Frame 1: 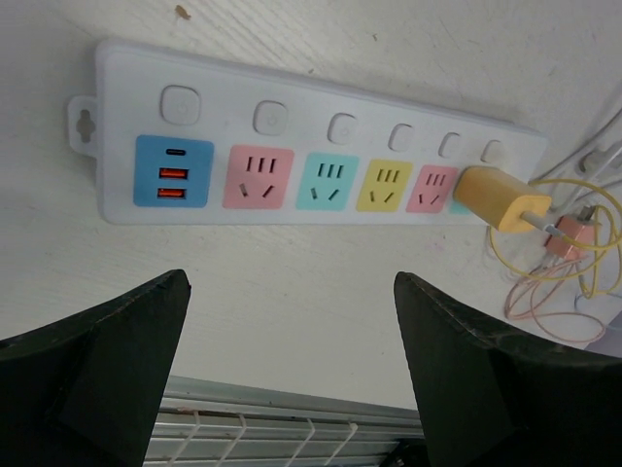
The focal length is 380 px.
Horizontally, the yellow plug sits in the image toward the right.
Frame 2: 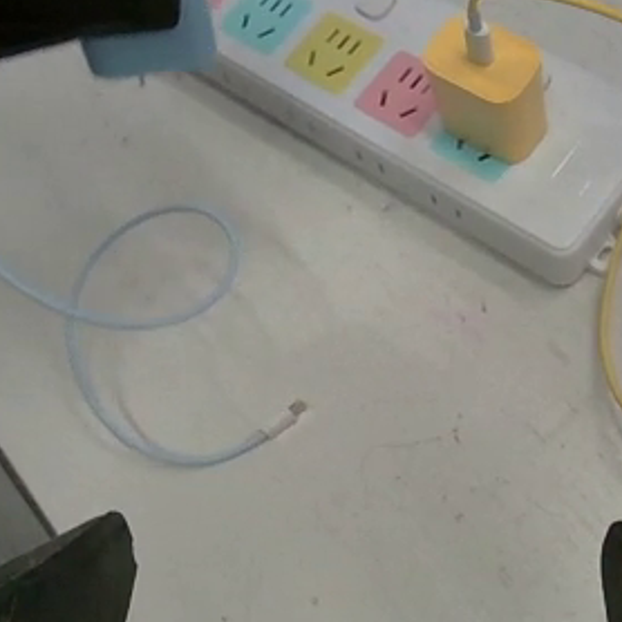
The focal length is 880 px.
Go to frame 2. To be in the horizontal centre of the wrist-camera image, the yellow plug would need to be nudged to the left.
